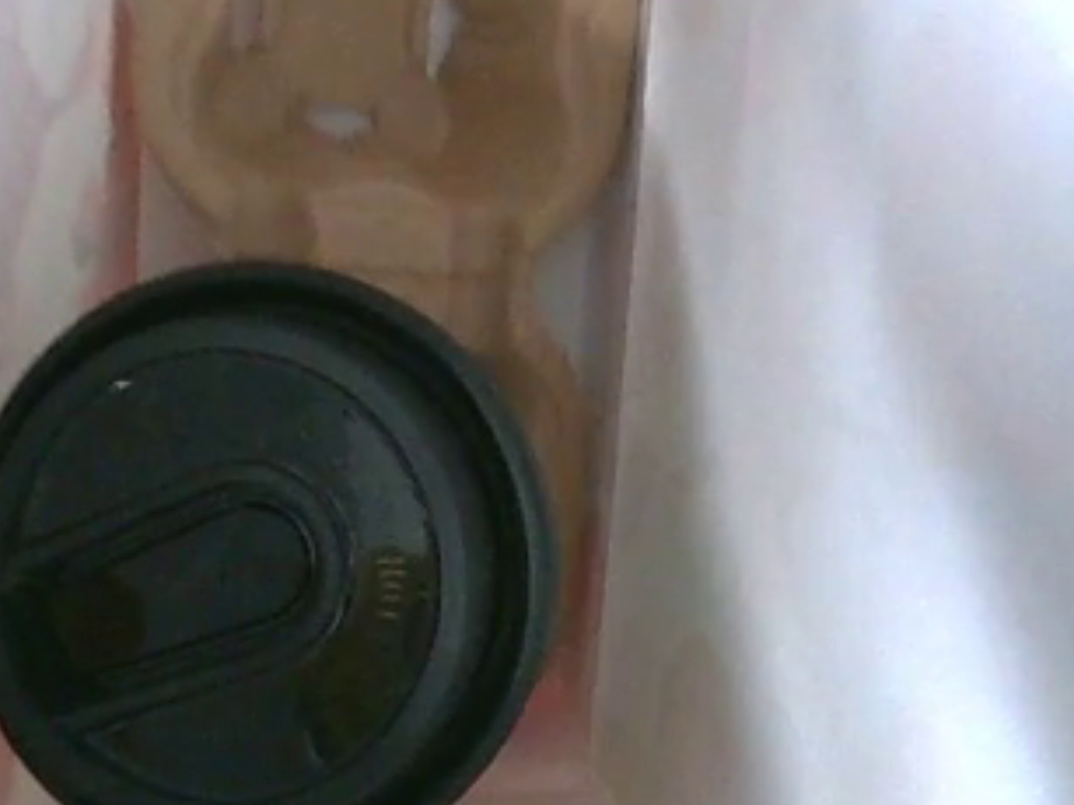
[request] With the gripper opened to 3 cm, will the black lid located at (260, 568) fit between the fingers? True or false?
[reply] false
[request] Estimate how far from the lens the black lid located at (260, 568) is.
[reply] Around 18.6 cm.
